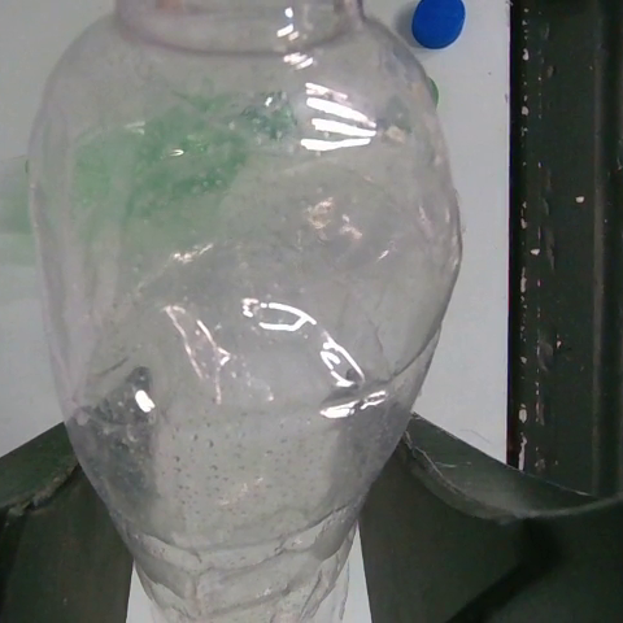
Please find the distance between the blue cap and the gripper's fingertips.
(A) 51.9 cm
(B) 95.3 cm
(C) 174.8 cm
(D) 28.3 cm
(D)
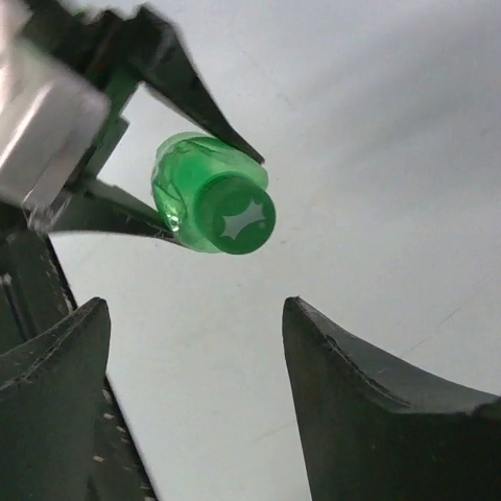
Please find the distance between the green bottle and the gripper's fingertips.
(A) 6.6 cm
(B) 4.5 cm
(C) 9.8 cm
(B)
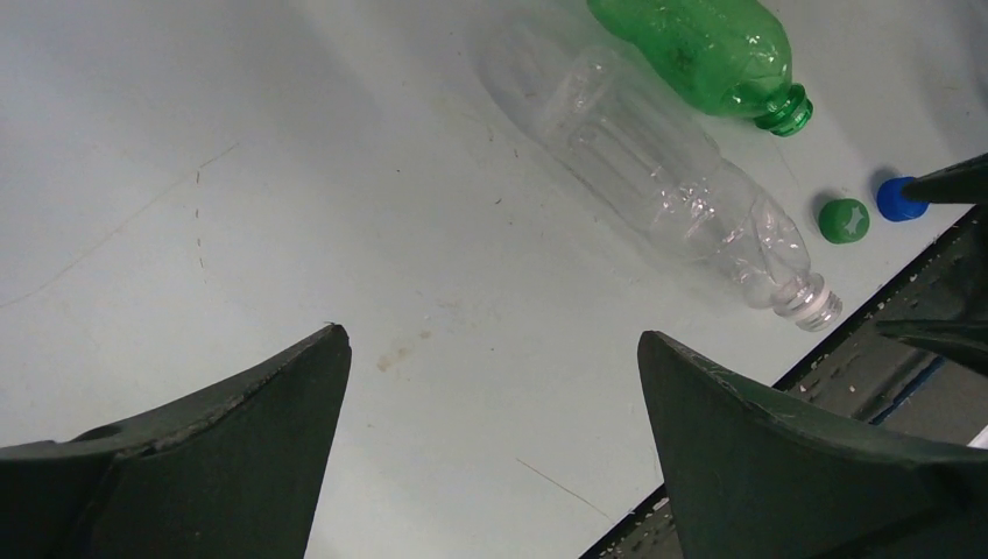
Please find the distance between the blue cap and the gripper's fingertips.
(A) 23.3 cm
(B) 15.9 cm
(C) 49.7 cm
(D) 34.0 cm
(D)
